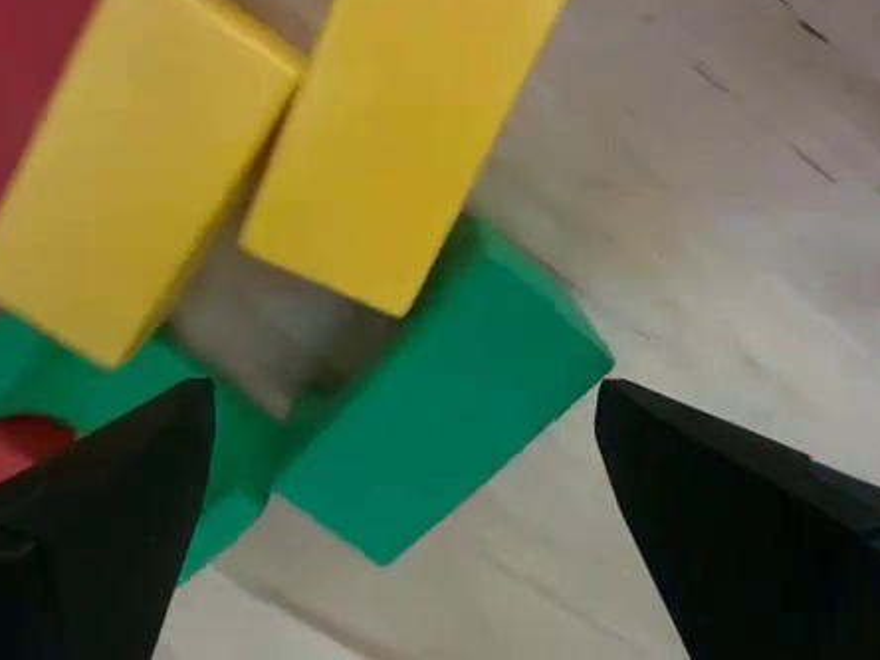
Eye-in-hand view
1. How do I reposition the tool tip sideways and up or down so it's aimed at the small green rectangular block at (446, 413), in m? Format: JSON Positive means right and down.
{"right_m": 0.005, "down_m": 0.004}
2. What's the along-axis gap between the gripper tips and the small green rectangular block at (446, 413), in m? Format: JSON
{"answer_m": 0.006}
